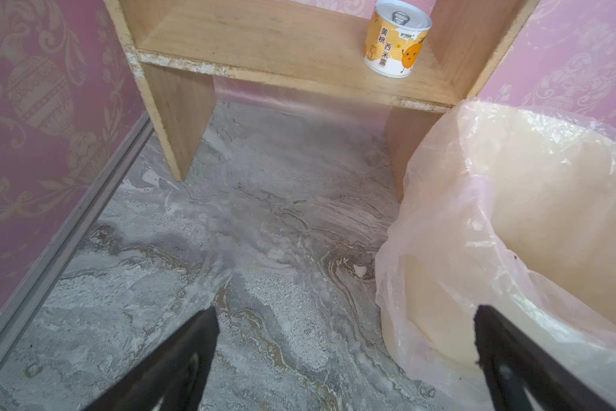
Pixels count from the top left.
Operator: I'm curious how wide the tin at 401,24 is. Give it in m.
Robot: ~0.069 m
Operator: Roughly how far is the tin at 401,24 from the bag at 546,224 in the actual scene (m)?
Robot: ~0.299 m
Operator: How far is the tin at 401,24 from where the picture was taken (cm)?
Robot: ~31.4 cm
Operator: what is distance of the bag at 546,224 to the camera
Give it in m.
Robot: ~0.345 m
